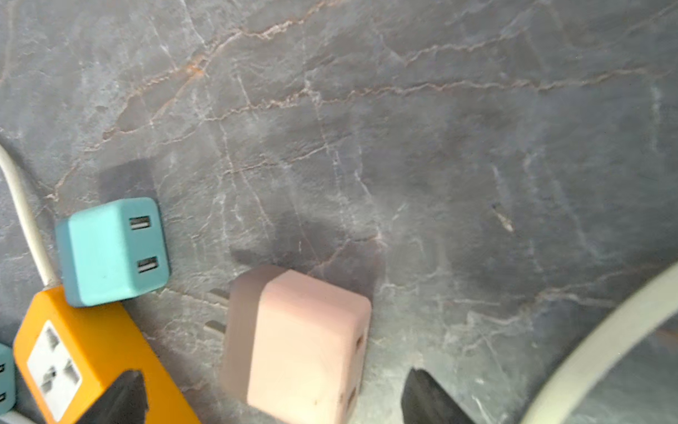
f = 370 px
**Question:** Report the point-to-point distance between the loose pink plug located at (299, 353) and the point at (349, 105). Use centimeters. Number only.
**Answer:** 8.0

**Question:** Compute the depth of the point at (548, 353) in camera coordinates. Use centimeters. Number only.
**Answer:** 12.5

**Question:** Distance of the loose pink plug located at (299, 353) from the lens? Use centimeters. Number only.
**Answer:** 12.1

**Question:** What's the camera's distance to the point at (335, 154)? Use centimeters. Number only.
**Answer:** 13.9

